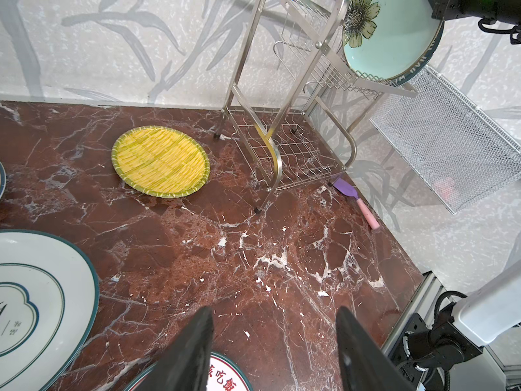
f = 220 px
(1) If you stood behind the camera looking the way it points, which hand would be on the side of the ringed white plate located at (32, 281): left or right?
(1) right
(2) left
Solution: 2
(2) To grab the ringed white plate located at (32, 281), should the gripper move toward the right or left side of the image?
(1) left
(2) right
Solution: 1
